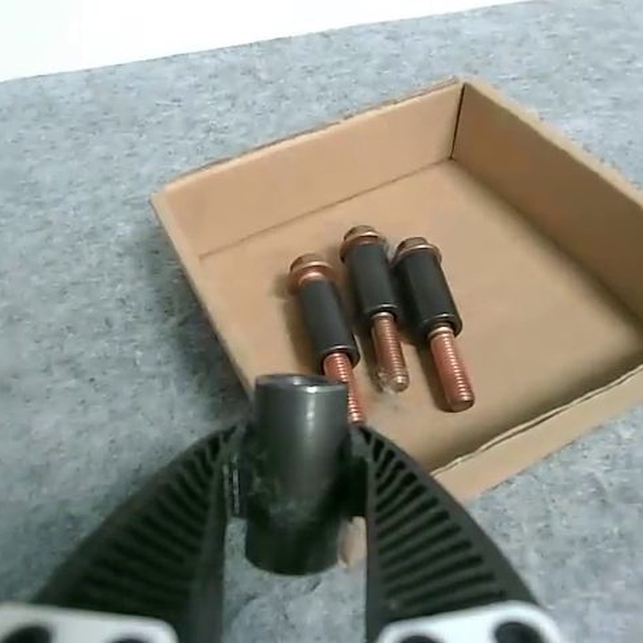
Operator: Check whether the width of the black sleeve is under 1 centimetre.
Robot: No
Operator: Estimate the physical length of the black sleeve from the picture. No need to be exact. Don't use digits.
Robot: Four centimetres
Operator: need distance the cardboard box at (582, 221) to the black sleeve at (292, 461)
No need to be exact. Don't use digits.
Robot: Eighteen centimetres
